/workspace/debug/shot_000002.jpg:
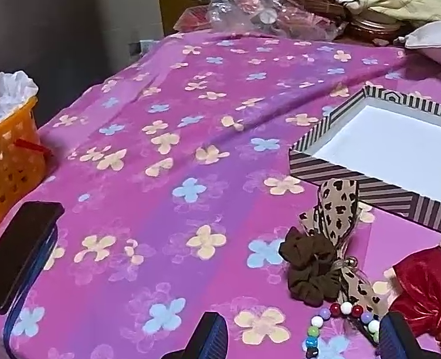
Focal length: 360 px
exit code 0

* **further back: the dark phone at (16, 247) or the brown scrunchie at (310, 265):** the dark phone
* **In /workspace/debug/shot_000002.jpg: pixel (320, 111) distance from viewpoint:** 537 millimetres
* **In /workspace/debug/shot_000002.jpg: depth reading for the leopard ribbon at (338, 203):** 285 millimetres
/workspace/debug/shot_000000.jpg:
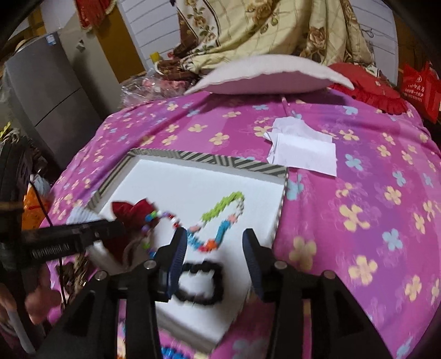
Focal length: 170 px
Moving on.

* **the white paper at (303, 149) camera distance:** 233 millimetres
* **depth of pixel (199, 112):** 448 millimetres
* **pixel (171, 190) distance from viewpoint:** 276 millimetres
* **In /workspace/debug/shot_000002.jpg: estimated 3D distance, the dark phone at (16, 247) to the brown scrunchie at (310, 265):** 340 millimetres
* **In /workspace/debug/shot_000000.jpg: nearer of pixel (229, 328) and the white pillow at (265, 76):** pixel (229, 328)
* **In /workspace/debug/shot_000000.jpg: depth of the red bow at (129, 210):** 245 millimetres
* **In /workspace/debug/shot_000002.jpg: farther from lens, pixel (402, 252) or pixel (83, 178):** pixel (83, 178)
